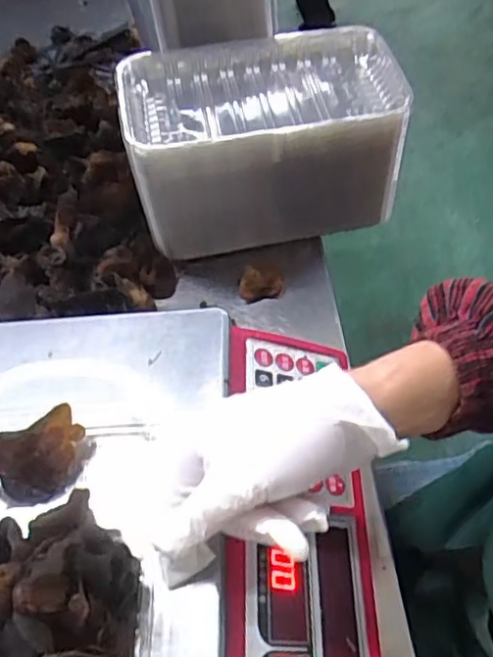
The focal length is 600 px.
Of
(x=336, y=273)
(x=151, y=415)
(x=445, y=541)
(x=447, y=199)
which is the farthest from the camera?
(x=447, y=199)

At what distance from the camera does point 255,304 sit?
1.851ft

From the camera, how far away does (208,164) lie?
488 millimetres

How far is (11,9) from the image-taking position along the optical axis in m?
1.077

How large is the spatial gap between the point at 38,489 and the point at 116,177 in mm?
333

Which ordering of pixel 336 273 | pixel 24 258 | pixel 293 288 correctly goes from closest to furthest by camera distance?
pixel 24 258 < pixel 293 288 < pixel 336 273

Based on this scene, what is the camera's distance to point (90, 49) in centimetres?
89.5

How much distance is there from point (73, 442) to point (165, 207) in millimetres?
234

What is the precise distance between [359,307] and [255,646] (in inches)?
48.94

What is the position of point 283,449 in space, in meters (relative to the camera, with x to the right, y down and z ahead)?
(0.017, 0.056, 0.279)

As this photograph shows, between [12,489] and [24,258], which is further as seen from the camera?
[24,258]

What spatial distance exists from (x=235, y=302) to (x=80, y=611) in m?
0.329

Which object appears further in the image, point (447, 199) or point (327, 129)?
point (447, 199)

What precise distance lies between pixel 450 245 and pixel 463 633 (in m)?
1.414

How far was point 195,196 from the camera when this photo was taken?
1.690 ft

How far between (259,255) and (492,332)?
325 mm

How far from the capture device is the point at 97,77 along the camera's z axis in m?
0.860

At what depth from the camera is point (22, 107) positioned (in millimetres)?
742

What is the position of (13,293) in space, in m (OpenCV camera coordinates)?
(-0.180, -0.028, 0.480)

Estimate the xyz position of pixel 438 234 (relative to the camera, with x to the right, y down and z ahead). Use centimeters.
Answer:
(54.6, -26.8, 167.2)

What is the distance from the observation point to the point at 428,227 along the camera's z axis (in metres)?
1.675

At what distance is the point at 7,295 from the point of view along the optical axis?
477mm
